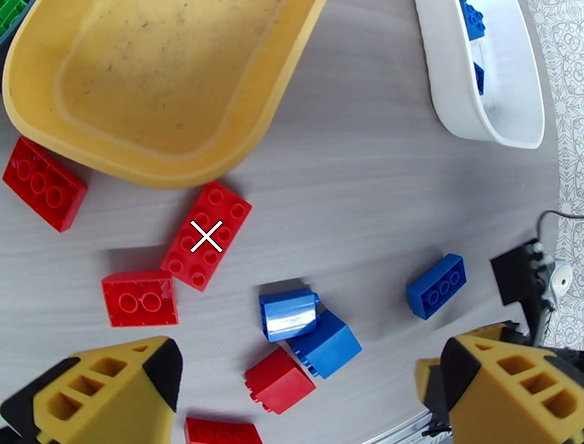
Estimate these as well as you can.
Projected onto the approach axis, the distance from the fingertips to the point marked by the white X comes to 9.4 centimeters.
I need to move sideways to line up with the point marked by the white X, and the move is 5.9 centimeters left.
